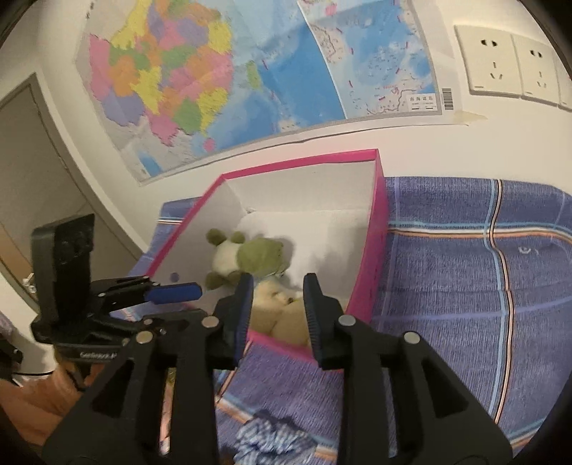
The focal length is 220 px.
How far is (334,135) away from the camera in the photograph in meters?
0.290

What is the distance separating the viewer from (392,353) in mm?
61

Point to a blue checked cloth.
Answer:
(271, 440)

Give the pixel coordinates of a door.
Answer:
(39, 172)

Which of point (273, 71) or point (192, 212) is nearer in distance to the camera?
point (273, 71)

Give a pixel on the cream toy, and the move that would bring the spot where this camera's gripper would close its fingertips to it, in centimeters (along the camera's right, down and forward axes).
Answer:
(282, 315), offset (0.4, 5.7, 8.8)

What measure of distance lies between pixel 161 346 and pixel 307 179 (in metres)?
0.305

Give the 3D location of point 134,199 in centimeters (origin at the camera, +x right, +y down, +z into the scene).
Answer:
(-68.5, -12.8, 88.9)

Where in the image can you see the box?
[375,257]

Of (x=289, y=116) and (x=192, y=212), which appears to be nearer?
(x=289, y=116)

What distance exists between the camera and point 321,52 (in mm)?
205

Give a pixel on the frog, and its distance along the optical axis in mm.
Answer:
(250,257), 289 mm

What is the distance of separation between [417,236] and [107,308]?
0.380 meters

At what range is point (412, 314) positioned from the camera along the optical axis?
7.64 inches

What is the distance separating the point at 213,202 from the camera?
15.69 inches

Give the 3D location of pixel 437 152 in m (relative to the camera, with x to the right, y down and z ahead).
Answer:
(0.213, -0.097, 0.225)

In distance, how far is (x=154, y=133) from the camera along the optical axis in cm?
46.4

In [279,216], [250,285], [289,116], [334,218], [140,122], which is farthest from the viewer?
[140,122]

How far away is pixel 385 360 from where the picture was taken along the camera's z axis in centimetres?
6.2

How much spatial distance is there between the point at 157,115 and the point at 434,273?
597 mm

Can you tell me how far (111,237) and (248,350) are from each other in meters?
1.467

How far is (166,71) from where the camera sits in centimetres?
30.9
